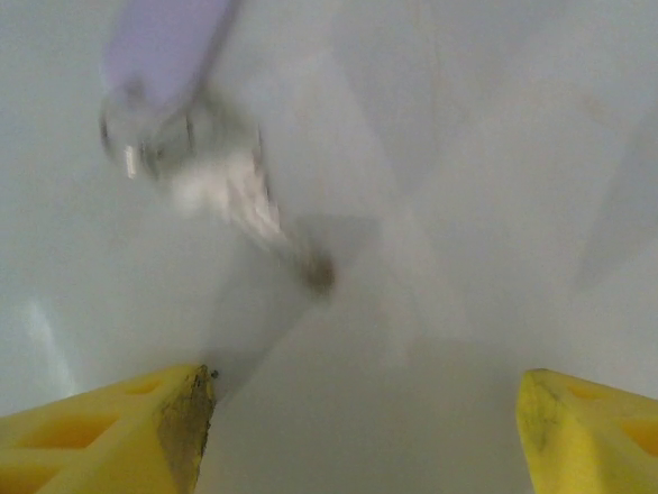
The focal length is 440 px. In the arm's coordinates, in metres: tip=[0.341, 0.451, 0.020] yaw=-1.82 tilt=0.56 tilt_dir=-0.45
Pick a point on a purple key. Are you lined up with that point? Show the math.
Purple key: pixel (168, 29)
Going straight down, the gripper lands at: (361, 384)
Error right in the image ≈ -0.044 m
Error up in the image ≈ 0.079 m
Image right, in the arm's axes = (cos(yaw), sin(yaw)) = (cos(-1.82), sin(-1.82)) = (-0.247, -0.969)
Image up, in the arm's axes = (-sin(yaw), cos(yaw)) = (0.969, -0.247)
Move = error right · image right + error up · image up = -0.044 · (-0.247, -0.969) + 0.079 · (0.969, -0.247) = (0.087, 0.023) m
Goal = tip + move = (0.341, 0.451) + (0.087, 0.023) = (0.428, 0.474) m
Length of the move = √(0.087² + 0.023²) = 0.090 m
Lined up (within 0.02 m)? 0.090 ≥ 0.02, so no
